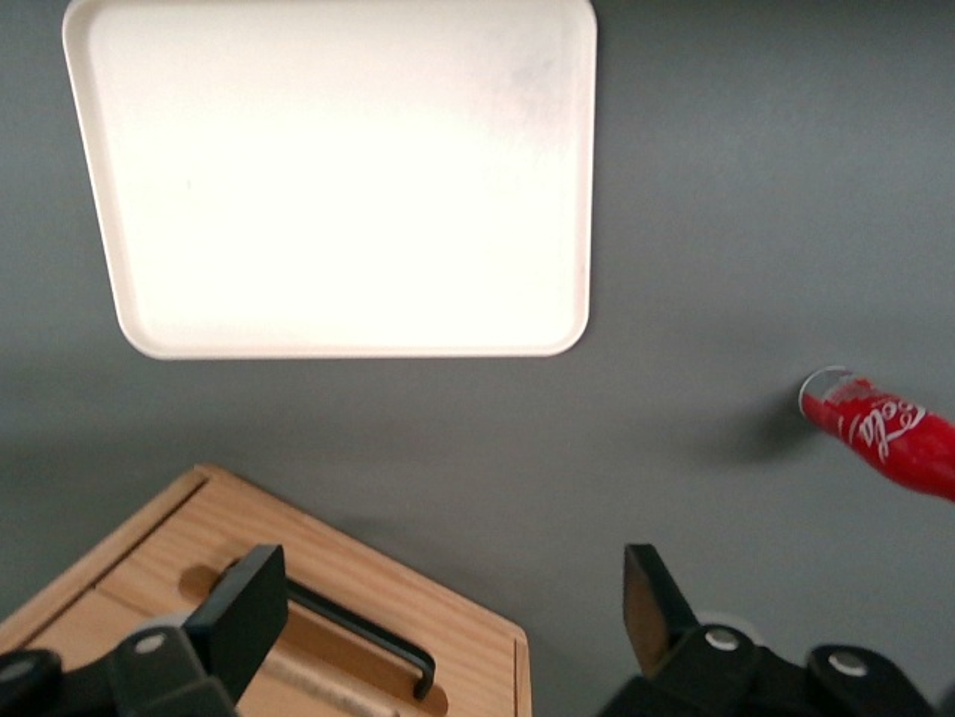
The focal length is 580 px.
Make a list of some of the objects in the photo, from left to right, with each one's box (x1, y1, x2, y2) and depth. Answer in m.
- wooden box: [0, 466, 531, 717], 0.399 m
- white tray: [63, 0, 595, 358], 0.437 m
- red Coca-Cola bottle: [798, 367, 955, 500], 0.356 m

